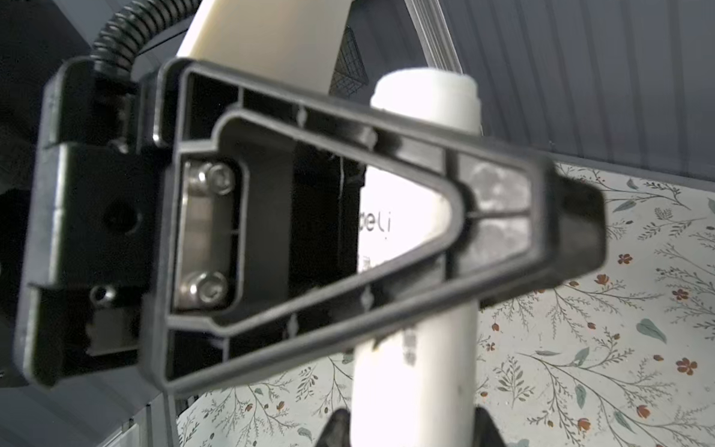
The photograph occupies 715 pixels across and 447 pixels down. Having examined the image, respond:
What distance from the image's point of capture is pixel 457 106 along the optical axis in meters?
0.070

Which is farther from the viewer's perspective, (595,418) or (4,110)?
(595,418)

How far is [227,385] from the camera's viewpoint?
8.4 centimetres

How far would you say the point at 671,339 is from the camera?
0.372m

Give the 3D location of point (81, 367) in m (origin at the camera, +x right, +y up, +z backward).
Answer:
(-0.058, -0.029, -0.098)

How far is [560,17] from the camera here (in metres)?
0.548

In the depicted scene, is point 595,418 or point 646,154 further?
point 646,154

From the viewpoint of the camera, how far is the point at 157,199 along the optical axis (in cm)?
9.4

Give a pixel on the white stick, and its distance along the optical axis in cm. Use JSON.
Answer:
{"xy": [415, 384], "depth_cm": 7.2}

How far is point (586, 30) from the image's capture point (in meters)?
0.523

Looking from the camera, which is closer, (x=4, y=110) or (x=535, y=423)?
(x=4, y=110)

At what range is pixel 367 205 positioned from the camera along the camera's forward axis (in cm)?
7.4

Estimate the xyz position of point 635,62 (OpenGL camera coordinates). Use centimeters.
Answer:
(37.8, 20.5, -49.1)

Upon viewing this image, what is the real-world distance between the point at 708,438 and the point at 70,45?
474 millimetres

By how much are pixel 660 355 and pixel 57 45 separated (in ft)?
1.603

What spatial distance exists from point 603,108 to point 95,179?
0.675 m

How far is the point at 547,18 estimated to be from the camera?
0.565 meters
